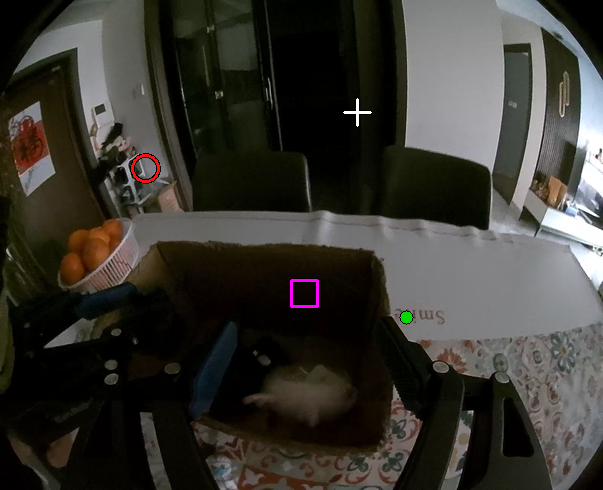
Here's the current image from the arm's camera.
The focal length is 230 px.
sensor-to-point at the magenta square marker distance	22 centimetres
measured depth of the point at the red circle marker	143 centimetres
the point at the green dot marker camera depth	30 centimetres
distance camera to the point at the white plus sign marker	114 centimetres
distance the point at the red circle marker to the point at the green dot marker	199 centimetres
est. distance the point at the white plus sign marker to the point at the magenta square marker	132 centimetres
